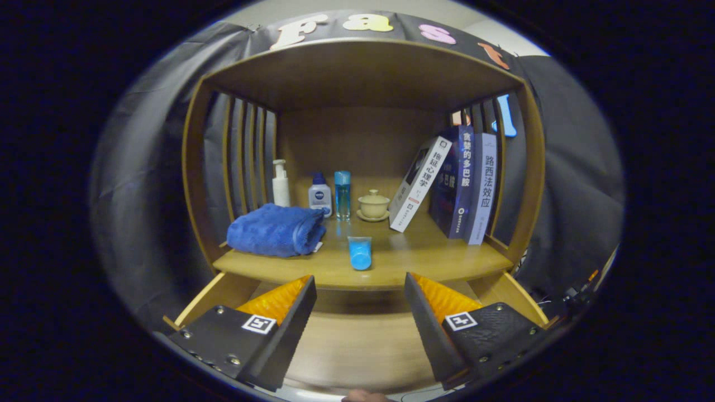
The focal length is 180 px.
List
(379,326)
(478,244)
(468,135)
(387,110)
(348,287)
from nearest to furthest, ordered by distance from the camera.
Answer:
(348,287) < (379,326) < (468,135) < (478,244) < (387,110)

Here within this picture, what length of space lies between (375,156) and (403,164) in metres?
0.088

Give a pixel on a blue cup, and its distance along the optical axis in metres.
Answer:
[361,253], 0.254 metres

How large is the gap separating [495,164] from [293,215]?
1.317ft

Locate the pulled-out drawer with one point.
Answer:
(357, 345)

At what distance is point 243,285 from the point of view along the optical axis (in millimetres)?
271

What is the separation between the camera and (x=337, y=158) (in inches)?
20.26

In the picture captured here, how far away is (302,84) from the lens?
0.277 meters

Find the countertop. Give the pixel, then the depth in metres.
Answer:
(391, 259), 0.293 metres

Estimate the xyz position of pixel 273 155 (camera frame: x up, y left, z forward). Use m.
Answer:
(0.179, 0.262, 0.474)

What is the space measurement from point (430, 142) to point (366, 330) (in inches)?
18.63

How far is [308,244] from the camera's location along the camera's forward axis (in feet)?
0.974

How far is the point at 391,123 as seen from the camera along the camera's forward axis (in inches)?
19.04

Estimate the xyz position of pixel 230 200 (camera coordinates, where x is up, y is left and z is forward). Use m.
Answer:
(0.018, 0.265, 0.299)

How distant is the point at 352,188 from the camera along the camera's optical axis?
54.1 cm

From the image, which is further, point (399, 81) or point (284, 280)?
point (399, 81)

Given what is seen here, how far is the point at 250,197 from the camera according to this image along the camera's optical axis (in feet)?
1.217

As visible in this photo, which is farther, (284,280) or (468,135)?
(468,135)

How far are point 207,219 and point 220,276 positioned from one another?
11.5cm

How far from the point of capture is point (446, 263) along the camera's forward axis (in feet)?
0.889
